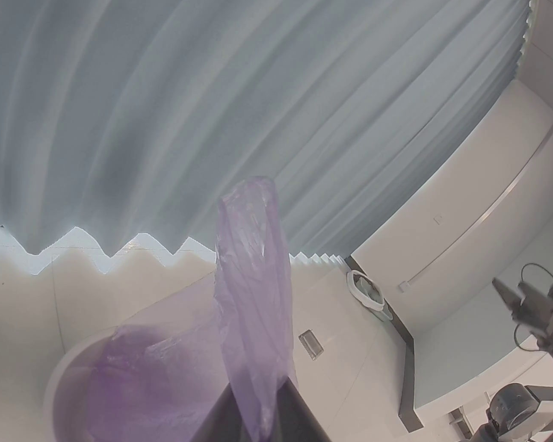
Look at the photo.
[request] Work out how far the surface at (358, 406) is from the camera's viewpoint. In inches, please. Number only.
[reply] 27.3
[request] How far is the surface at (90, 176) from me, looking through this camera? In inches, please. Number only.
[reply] 15.7
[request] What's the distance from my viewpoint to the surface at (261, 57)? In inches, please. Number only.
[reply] 17.9
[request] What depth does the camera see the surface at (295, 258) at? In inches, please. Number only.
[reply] 53.6
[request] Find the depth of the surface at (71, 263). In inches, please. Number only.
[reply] 16.1
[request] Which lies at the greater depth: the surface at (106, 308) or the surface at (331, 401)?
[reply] surface at (331, 401)
